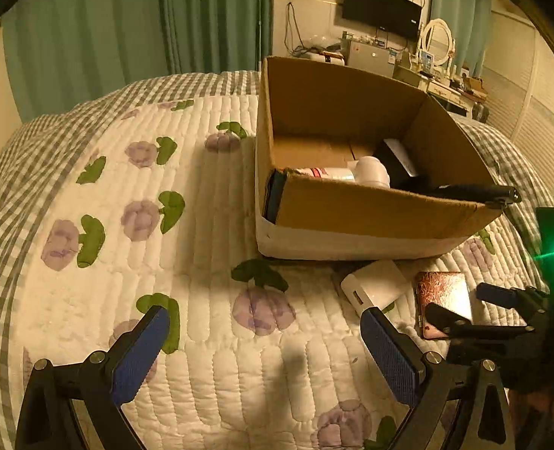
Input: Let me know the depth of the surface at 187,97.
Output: 339 mm
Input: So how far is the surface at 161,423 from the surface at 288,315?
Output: 122 mm
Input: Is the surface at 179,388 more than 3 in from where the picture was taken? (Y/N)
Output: Y
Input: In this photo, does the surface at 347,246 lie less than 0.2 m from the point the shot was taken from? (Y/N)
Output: Y
